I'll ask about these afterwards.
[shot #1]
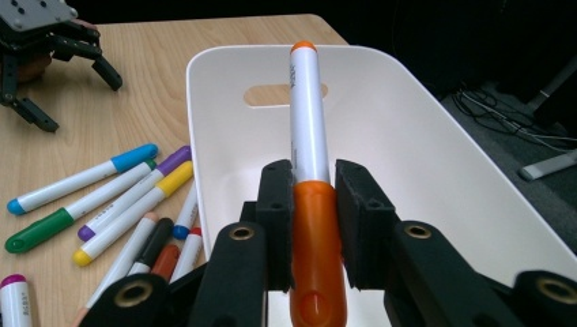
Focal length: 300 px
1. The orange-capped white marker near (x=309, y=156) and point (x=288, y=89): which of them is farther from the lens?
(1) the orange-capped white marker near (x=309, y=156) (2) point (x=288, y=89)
2
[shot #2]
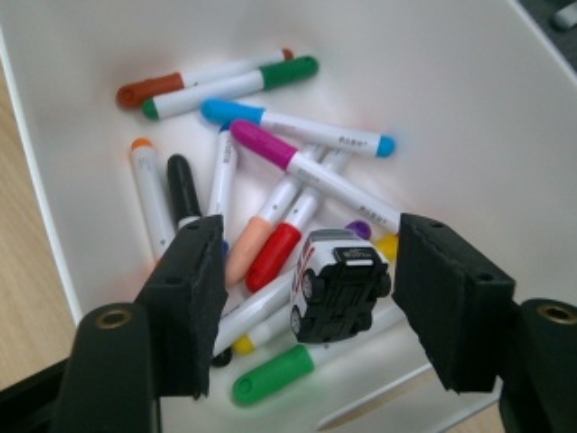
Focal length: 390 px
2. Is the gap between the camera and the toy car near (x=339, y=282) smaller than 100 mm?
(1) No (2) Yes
1
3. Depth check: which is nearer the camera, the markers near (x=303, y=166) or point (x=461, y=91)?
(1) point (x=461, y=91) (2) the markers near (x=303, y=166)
1
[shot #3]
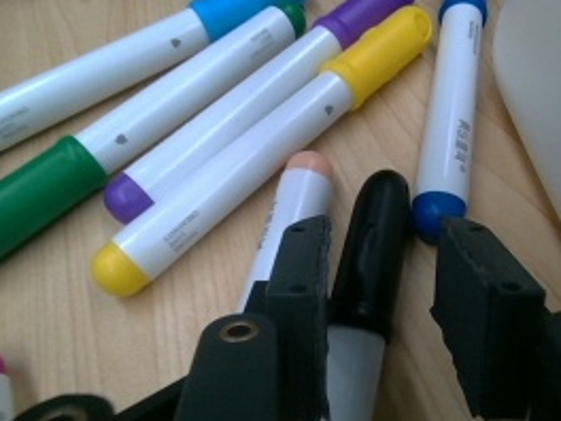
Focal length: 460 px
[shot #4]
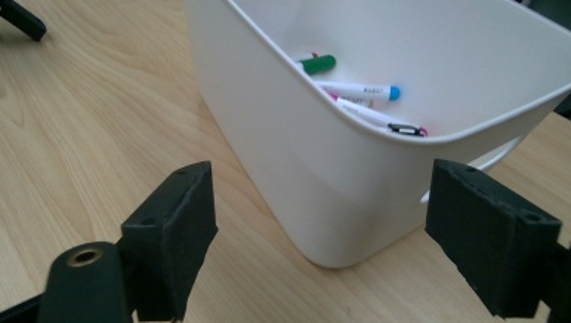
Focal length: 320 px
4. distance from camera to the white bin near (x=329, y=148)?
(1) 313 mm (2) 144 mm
2
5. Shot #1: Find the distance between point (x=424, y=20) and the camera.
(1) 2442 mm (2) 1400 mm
2
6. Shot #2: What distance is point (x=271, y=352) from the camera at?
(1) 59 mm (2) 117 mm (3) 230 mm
3
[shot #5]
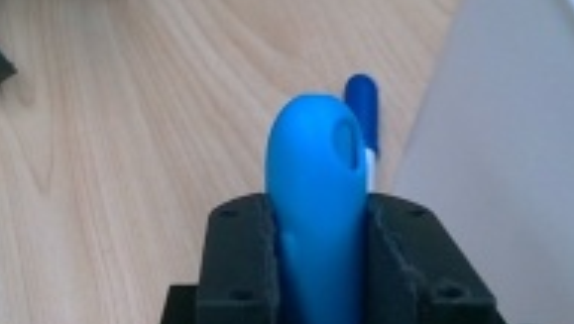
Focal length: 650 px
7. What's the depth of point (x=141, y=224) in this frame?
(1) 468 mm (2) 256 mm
2
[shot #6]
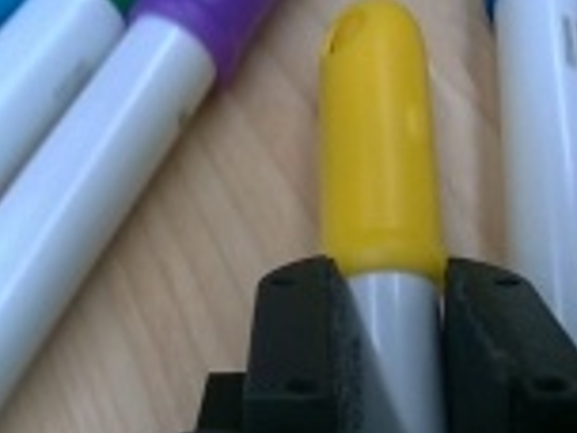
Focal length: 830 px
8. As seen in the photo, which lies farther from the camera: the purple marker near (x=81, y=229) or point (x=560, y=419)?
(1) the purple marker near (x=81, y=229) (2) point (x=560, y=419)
1
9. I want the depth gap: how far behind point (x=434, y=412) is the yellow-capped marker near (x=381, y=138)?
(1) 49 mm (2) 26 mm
2
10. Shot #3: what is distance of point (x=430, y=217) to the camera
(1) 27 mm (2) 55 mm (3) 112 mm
3
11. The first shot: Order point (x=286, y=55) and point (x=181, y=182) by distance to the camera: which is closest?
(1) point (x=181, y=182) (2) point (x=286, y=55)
2
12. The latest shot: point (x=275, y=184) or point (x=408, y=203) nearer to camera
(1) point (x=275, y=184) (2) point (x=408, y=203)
2
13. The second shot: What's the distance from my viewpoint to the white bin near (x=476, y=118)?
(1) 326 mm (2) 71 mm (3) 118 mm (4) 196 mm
4
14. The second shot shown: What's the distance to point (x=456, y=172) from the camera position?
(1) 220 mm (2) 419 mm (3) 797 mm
1
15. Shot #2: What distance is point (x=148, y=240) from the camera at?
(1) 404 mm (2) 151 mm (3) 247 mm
3
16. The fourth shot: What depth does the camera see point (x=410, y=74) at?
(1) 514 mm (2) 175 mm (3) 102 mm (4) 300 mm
4
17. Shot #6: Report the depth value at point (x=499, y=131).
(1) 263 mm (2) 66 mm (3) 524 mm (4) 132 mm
4
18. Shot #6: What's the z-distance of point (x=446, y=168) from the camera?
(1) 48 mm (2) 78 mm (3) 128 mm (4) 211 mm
3
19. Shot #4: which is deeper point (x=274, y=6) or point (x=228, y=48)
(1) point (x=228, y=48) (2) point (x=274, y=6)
2
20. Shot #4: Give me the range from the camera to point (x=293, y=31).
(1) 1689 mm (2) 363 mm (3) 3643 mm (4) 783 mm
2
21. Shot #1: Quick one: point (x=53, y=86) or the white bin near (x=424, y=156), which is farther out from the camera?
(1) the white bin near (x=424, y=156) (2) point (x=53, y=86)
2
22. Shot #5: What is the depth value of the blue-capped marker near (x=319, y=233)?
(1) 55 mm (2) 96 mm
2
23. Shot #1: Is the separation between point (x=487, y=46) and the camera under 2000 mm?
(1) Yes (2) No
1
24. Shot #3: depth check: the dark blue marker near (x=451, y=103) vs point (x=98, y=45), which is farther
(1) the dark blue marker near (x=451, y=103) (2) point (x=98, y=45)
2
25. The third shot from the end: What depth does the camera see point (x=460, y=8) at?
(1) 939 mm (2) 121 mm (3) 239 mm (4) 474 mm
3
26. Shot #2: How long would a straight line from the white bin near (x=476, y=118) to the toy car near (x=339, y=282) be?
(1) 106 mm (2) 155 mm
1
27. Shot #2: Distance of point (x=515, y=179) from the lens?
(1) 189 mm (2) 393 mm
1
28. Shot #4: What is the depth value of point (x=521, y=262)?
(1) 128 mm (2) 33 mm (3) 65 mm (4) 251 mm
3
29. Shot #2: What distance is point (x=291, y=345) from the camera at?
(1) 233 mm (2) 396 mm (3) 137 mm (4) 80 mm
1
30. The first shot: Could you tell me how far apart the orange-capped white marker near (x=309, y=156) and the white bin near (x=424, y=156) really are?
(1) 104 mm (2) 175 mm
2
